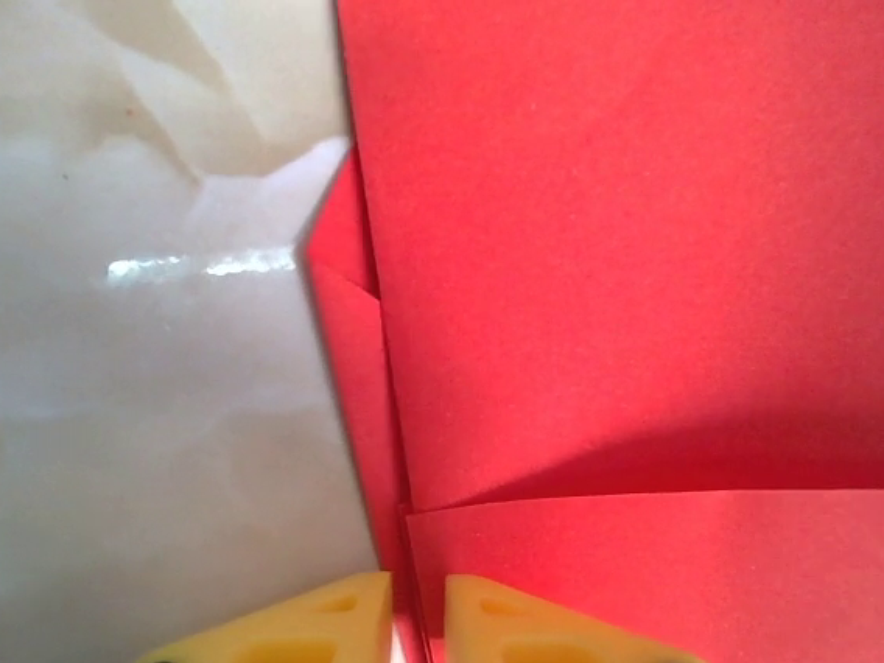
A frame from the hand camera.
[request] Lateral offset direction of the paper at (626, 312) relative to the TCP: left or right?
[reply] right
[request] Does the hand have to go higher or lower in its camera image to point at the paper at (626, 312)?
[reply] up
[request] what is distance of the paper at (626, 312) to the camera
(in inches) No need to be exact. Leave out the unit.
[reply] 4
